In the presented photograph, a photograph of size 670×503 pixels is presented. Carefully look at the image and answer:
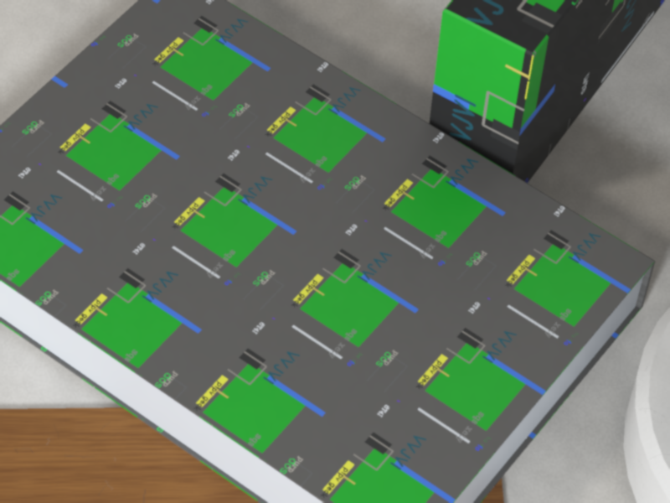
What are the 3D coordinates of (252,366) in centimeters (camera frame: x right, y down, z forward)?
(-2.8, 3.9, 76.9)

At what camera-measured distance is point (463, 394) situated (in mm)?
766

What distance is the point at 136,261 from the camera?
792 millimetres

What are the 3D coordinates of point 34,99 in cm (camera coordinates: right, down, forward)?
(-11.1, -5.6, 83.2)

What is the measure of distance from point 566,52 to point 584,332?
0.344ft

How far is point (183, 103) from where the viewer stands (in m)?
0.83

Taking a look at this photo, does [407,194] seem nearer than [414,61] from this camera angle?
Yes

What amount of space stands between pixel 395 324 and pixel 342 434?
48mm

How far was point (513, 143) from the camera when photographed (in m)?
0.82

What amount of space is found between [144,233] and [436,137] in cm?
11.5

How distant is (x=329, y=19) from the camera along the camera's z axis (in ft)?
2.96

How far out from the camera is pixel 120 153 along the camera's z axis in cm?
81.9

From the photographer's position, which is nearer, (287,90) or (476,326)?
(476,326)

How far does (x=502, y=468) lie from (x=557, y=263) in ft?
0.25

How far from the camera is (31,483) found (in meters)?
0.77

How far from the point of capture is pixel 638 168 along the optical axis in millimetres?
866

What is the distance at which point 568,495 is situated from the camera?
78.1cm

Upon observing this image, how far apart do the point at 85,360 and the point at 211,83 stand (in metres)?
0.12

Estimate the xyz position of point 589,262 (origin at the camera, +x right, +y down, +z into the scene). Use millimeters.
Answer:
(90, 4, 800)

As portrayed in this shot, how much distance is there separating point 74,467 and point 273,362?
78 millimetres
